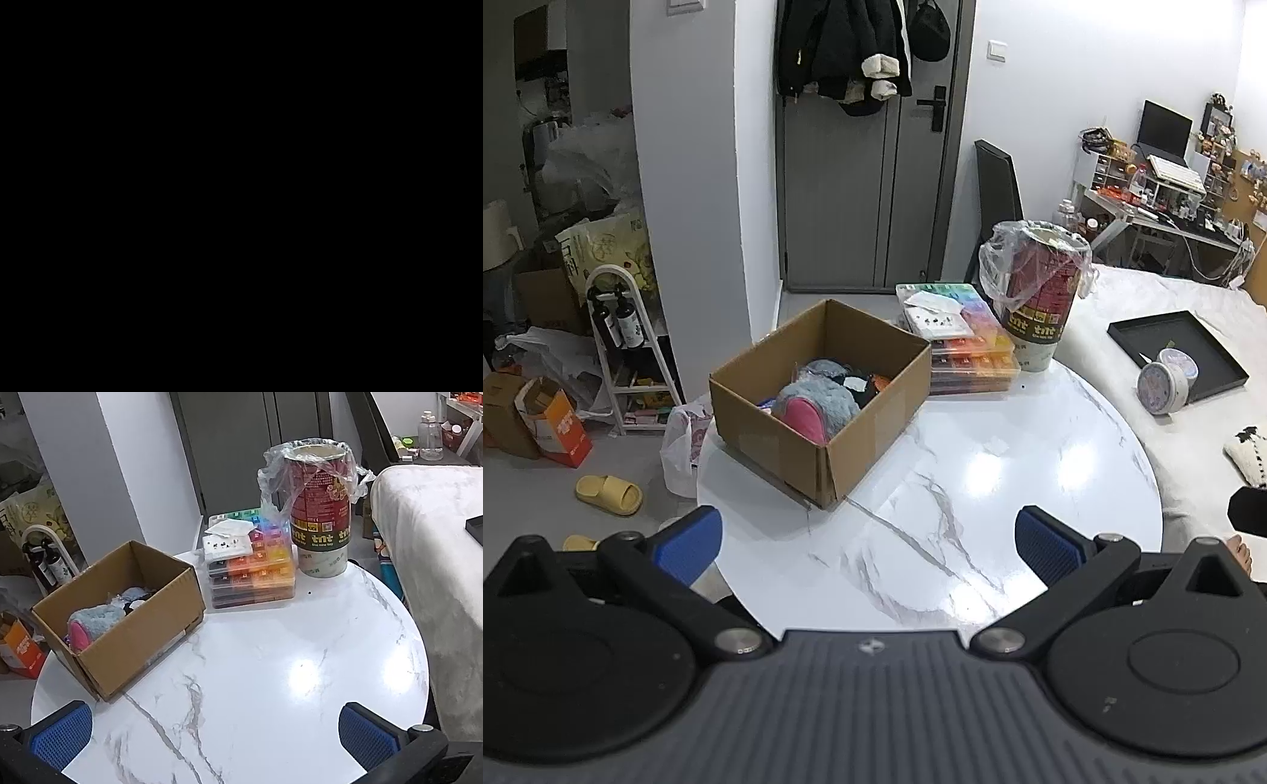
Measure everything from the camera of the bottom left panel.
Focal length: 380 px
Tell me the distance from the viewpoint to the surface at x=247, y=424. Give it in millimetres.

Around 1914 mm

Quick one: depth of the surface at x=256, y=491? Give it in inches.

Around 85.5 in

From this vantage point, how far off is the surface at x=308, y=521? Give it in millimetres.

Around 570 mm

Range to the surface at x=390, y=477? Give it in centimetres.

Around 143.0 cm

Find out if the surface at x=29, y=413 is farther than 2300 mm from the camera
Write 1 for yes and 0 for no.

0

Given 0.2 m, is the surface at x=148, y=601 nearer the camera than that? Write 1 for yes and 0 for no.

0

